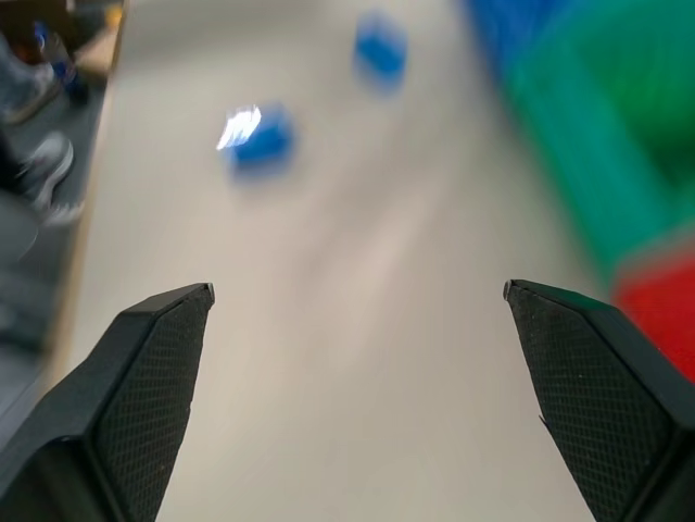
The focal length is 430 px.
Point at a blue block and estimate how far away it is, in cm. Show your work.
Position in the image: (256, 135)
Endpoints: (218, 142), (291, 126)
Span in the image = sqrt((291 - 218)^2 + (142 - 126)^2) = 75 px
Actual span: about 4.3 cm
Distance from the camera = focal length * actual span / span in the image = 430 * 4.3 / 75 = 24.7 cm
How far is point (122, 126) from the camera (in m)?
0.26
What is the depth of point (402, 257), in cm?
20.6
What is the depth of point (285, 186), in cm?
23.1
